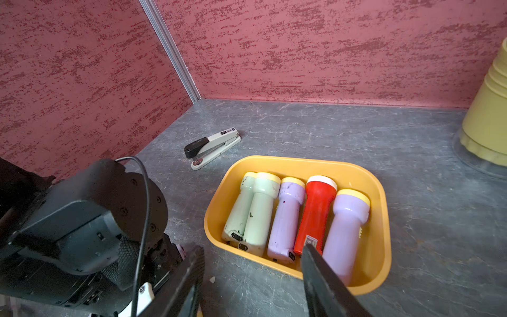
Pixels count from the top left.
Operator: Which is closer to the robot gripper's fingertips: the shallow orange-yellow plastic tray near [351, 176], or the grey-white stapler?
Robot: shallow orange-yellow plastic tray
Operator: quick depth q: does the grey-white stapler need to go farther from the cam or closer to the cam to get to the lilac flashlight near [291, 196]?
Robot: closer
Operator: Is the lilac flashlight to the right of the grey-white stapler or to the left of it, in the image?
Robot: right
